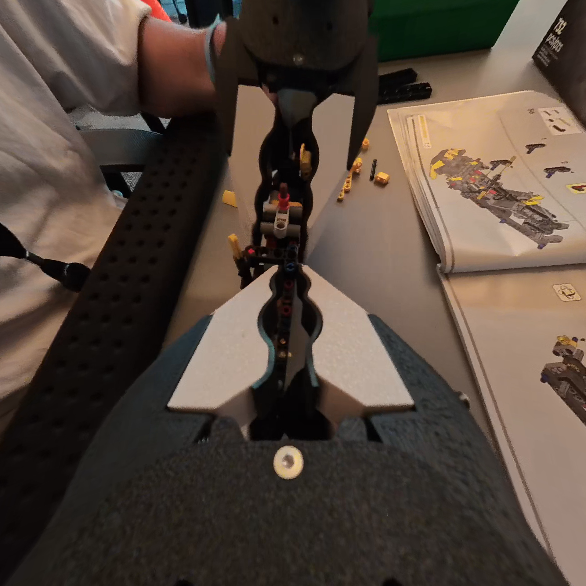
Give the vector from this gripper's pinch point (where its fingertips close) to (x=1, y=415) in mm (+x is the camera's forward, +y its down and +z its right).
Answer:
(89, 136, -286)

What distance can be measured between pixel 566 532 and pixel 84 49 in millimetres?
576

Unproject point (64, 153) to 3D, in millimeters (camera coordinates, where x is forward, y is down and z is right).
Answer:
(281, -160, -261)

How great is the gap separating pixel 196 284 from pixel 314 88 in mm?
197

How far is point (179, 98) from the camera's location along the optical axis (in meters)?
0.317

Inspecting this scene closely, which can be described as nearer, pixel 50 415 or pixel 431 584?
pixel 431 584

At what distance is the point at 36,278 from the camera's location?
0.795 feet

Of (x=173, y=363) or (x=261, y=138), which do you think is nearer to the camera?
(x=173, y=363)

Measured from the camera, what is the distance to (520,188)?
0.827ft

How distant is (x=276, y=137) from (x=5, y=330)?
0.959ft

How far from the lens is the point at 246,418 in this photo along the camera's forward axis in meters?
0.071

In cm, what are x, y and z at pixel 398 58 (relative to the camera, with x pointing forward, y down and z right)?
(39.7, -37.8, 17.1)

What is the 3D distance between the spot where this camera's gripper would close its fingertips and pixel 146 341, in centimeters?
15.9

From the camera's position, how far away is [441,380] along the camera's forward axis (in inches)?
2.77

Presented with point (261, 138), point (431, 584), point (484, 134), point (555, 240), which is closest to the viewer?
point (431, 584)

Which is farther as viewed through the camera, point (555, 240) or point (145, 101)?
point (145, 101)

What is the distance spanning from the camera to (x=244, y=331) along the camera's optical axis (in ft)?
0.286

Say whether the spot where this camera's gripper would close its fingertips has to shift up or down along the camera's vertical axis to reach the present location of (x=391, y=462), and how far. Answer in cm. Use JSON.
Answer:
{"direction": "down", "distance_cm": 4.9}

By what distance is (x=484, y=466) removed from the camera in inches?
2.06

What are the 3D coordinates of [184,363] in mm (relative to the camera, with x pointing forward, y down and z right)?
(76, 22, -33)

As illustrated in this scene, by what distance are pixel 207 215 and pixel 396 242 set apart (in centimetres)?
22.1

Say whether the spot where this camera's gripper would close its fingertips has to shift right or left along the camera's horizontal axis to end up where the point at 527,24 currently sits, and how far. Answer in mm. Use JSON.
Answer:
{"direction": "right", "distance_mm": 378}

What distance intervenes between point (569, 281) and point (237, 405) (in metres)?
0.298

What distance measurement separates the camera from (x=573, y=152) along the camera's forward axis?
0.882ft

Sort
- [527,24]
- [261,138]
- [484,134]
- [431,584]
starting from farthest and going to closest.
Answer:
1. [527,24]
2. [484,134]
3. [261,138]
4. [431,584]

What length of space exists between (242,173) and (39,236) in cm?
25.5

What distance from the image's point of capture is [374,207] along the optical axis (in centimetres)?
27.8
